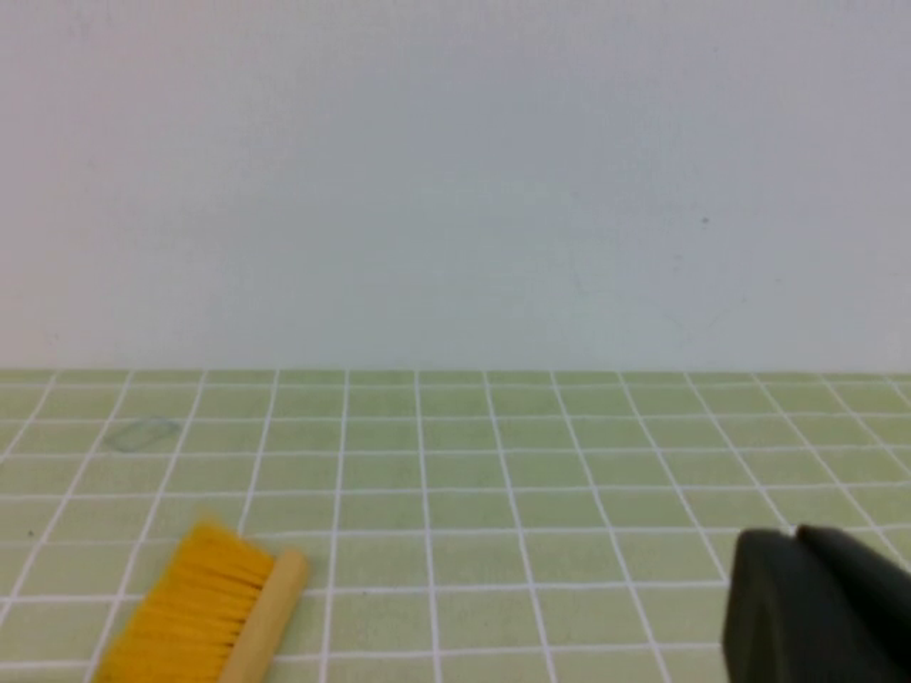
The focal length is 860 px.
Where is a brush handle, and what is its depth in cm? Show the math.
Position in the image: (248, 662)
Edges: (251, 613), (284, 629)
Size in the image = sqrt((284 - 251)**2 + (629 - 613)**2) = 37 px
Real size ~ 1.7 cm
Depth = focal length * real size / size in the image = 860 * 1.7 / 37 = 39.5 cm
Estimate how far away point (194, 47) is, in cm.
49.8
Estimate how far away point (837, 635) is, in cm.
8.8
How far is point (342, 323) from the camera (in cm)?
59.8
